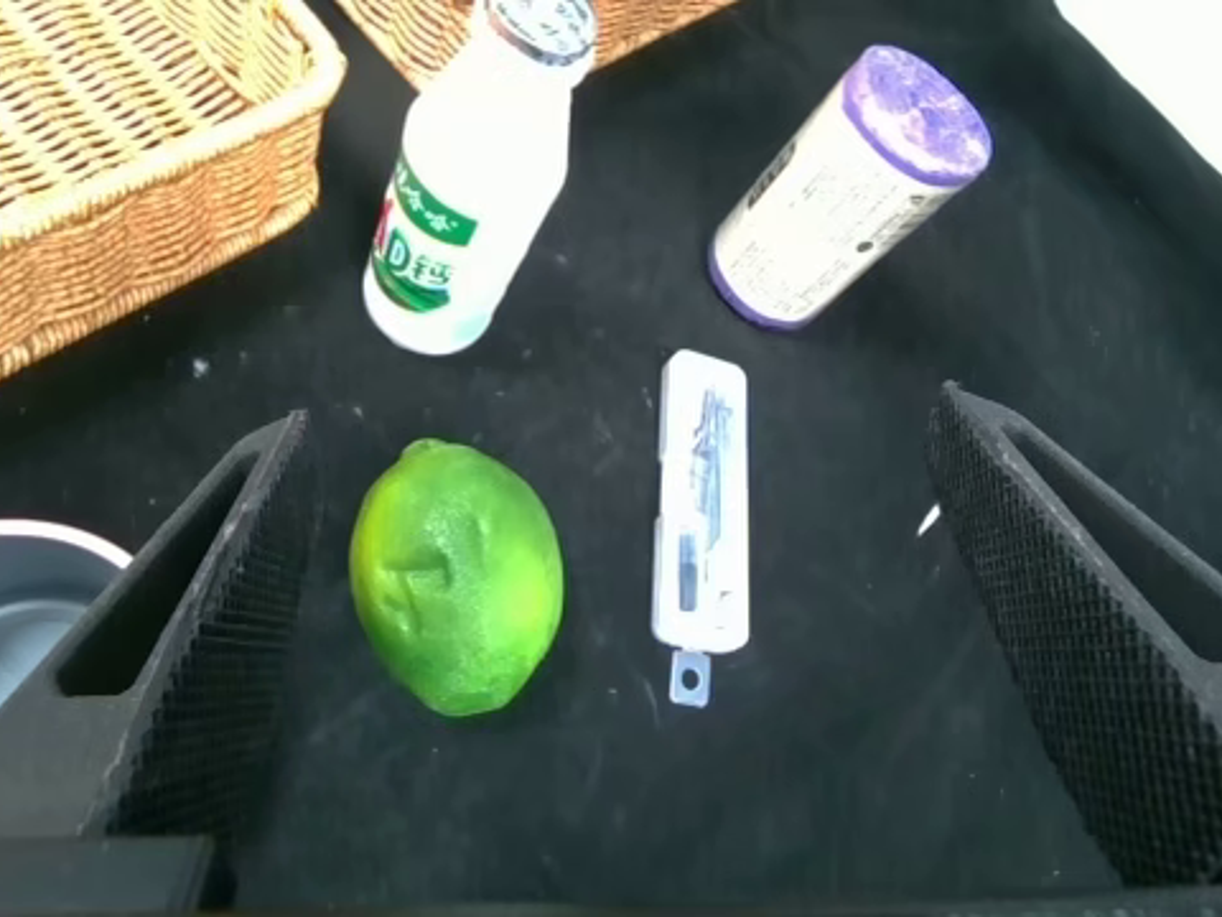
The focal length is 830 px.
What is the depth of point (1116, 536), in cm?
9.1
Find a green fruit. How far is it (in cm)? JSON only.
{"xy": [456, 551], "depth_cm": 23.3}
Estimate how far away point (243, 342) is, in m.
0.30
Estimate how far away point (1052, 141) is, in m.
0.56
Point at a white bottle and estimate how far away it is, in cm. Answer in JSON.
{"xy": [479, 174], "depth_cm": 23.9}
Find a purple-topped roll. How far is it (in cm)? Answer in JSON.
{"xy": [887, 151], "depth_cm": 30.4}
